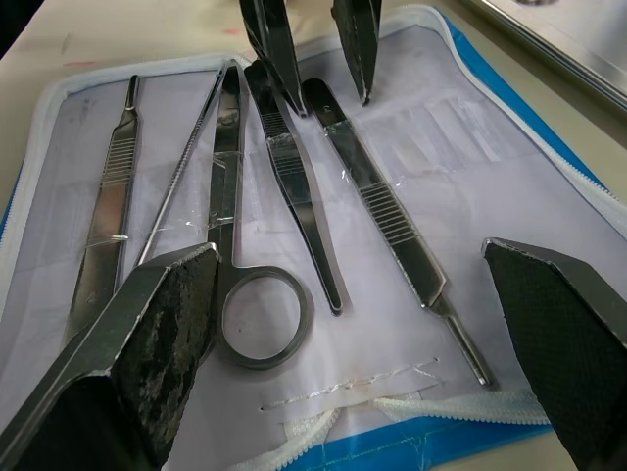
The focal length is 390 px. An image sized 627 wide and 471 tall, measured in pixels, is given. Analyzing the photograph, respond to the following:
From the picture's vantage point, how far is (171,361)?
2.70 inches

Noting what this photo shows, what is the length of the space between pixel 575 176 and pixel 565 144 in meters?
0.015

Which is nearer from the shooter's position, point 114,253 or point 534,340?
point 534,340

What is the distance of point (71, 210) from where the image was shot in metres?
0.121

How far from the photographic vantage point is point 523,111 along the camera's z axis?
132 millimetres

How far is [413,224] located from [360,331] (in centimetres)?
3.6

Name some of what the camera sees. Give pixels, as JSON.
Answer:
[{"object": "ring-handled scissors", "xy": [245, 275]}]

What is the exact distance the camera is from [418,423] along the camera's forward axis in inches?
3.19

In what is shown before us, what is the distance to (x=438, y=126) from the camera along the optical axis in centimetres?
13.3

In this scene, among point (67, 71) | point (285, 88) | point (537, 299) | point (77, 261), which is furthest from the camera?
point (67, 71)

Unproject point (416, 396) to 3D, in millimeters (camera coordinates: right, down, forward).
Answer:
(23, 36, 83)

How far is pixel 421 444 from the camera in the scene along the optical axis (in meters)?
0.078

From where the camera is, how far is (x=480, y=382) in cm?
8.4

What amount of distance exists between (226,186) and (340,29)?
0.262 feet

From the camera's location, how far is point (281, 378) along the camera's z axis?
9.0 cm

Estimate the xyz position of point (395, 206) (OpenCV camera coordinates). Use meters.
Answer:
(0.024, -0.007, 0.114)

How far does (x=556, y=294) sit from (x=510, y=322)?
0.019 m

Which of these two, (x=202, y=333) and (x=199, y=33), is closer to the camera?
(x=202, y=333)
